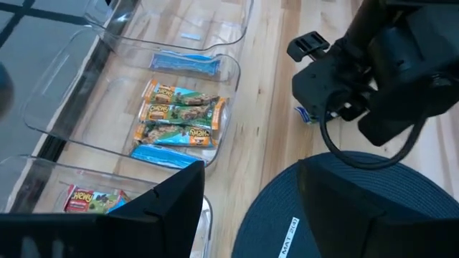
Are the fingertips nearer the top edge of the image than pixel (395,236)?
Yes.
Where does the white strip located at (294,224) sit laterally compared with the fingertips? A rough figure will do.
About 81 mm to the right.
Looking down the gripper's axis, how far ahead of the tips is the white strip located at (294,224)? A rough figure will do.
Approx. 174 mm.
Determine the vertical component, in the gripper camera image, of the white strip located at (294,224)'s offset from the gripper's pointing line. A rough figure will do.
187 mm down.
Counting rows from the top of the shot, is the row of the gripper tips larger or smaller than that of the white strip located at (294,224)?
The row number is smaller for the gripper tips.
